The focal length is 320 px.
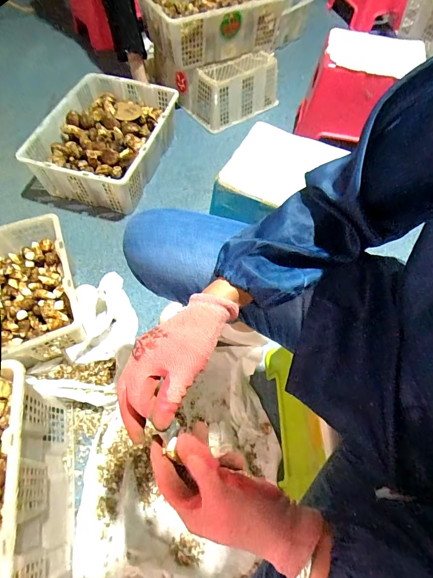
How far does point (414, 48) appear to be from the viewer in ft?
3.363

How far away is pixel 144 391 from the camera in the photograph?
1.010 feet

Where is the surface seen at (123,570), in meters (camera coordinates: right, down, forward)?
(-0.177, 0.535, 0.615)

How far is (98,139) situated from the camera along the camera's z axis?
3.406ft

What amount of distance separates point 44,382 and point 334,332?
66.7 cm

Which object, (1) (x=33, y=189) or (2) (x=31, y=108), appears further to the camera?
(2) (x=31, y=108)

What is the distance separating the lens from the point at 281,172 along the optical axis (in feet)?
2.585

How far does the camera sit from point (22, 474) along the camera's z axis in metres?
0.465

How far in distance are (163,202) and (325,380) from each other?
2.736 feet

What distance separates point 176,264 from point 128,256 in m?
0.073

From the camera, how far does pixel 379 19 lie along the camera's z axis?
1487 mm

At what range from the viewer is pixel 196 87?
1187 millimetres

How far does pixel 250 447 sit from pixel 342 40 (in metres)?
1.190

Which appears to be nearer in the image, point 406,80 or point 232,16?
point 406,80

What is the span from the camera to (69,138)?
3.454 feet

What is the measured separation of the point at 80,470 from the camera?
0.697 m

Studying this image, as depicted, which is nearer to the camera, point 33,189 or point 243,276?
point 243,276

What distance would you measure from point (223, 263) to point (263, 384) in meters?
0.537

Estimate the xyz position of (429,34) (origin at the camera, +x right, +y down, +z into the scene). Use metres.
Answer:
(0.773, -0.924, 1.178)

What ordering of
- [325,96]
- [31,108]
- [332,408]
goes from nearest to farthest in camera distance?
[332,408] → [325,96] → [31,108]

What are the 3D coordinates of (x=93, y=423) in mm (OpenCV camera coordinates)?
(-280, 307, 739)

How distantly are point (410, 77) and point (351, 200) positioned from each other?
109 mm

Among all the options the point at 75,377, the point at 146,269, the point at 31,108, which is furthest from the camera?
the point at 31,108
